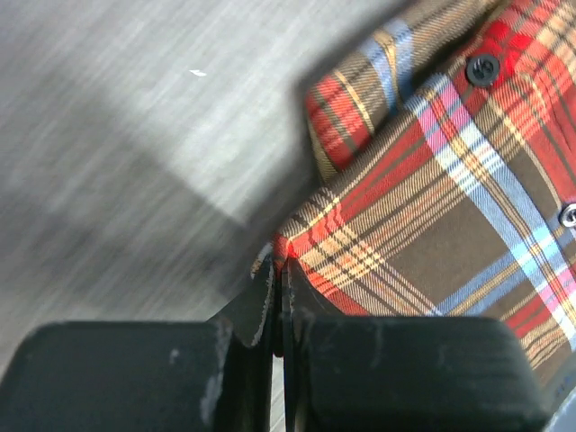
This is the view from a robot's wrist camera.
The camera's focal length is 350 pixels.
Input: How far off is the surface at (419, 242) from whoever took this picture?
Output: 15.3cm.
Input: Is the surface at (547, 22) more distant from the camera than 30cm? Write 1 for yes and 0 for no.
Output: 0
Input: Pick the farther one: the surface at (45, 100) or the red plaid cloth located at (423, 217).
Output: The red plaid cloth located at (423, 217).
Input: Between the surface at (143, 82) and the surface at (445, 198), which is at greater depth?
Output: The surface at (445, 198).
